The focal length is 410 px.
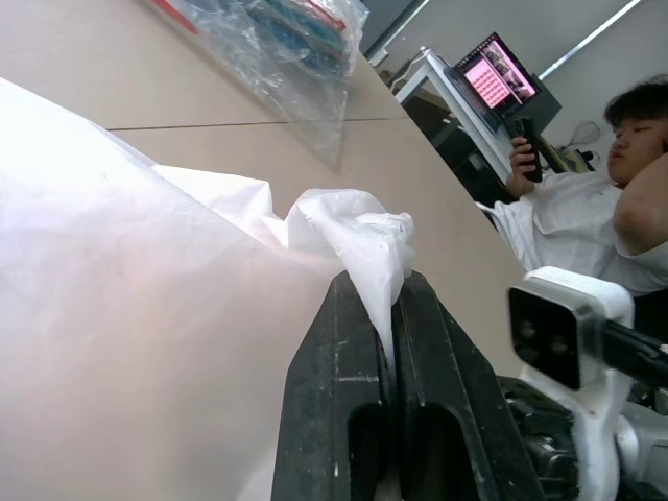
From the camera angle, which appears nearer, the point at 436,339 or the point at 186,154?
the point at 436,339

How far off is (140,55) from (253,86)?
0.353ft

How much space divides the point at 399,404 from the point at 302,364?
0.016 m

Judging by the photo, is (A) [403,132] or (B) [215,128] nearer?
(B) [215,128]

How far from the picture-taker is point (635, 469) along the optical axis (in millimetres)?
182

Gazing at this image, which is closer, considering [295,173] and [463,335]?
[463,335]

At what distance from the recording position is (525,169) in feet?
3.426

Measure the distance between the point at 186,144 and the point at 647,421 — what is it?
313mm

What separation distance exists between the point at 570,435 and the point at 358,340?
0.480 ft

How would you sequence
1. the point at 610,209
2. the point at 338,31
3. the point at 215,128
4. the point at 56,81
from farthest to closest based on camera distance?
the point at 610,209 > the point at 338,31 > the point at 215,128 > the point at 56,81

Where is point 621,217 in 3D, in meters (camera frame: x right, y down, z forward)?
(0.637, -0.077, 0.900)

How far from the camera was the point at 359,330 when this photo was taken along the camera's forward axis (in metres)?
0.068

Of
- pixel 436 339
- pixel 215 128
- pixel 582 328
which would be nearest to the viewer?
pixel 436 339

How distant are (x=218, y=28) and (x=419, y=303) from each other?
1.338 ft

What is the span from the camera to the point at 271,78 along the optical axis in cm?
41.5

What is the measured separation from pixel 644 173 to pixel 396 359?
1099 mm

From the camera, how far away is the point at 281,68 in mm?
431

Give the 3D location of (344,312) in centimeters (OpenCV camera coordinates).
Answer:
(0.2, 1.0, 7.2)

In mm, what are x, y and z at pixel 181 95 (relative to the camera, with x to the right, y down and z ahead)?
(-120, -124, 321)

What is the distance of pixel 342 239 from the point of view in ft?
0.274

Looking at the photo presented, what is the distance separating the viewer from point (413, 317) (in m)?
0.070

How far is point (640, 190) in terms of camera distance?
2.924ft

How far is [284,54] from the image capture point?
1.451 ft
